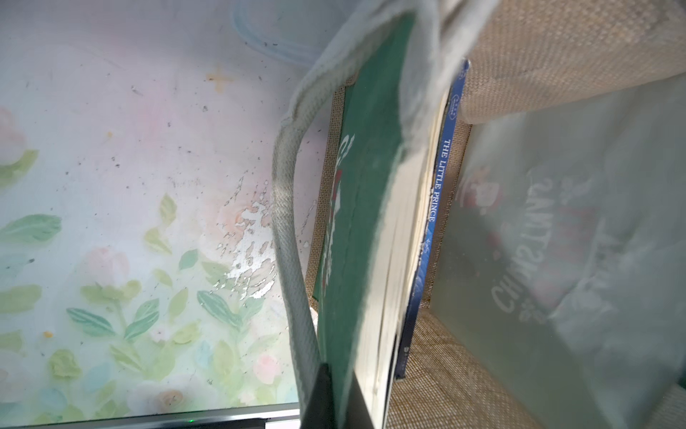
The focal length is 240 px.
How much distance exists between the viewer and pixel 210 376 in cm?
30.5

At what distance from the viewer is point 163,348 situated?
0.926ft

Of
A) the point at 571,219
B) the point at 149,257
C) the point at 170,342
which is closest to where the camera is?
the point at 571,219

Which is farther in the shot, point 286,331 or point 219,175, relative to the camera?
point 286,331

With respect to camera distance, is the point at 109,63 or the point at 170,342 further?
the point at 170,342

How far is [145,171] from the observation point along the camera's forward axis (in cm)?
23.9

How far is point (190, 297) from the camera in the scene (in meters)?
0.277

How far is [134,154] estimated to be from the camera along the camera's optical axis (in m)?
0.233

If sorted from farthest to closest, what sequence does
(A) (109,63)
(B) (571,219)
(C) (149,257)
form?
(C) (149,257) > (A) (109,63) > (B) (571,219)

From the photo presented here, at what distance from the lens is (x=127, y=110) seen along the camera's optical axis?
224mm

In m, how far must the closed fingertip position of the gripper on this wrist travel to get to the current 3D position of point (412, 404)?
0.150

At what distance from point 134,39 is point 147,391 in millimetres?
355

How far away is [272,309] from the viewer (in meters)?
0.304

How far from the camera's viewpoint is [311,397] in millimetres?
70

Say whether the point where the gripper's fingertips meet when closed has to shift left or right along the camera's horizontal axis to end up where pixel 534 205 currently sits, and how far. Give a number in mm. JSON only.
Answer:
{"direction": "right", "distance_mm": 169}

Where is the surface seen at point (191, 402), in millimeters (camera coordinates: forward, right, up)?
(306, -186, -213)

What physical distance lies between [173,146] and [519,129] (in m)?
0.331

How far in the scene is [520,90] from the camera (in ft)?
0.602

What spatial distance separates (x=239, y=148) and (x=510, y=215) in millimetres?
275

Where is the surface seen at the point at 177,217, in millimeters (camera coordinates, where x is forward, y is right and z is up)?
(255, -170, 6)

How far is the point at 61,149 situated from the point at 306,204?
0.229 meters

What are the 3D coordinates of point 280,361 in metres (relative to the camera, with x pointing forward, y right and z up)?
(0.324, -0.076, -0.174)

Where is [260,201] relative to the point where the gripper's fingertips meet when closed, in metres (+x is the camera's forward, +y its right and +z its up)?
(0.177, -0.087, 0.074)

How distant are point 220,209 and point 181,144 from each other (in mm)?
70

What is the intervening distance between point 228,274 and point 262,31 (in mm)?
242

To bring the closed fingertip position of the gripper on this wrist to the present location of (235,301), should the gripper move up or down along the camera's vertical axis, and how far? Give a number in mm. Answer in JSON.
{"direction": "down", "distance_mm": 38}

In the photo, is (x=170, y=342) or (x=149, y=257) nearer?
(x=149, y=257)
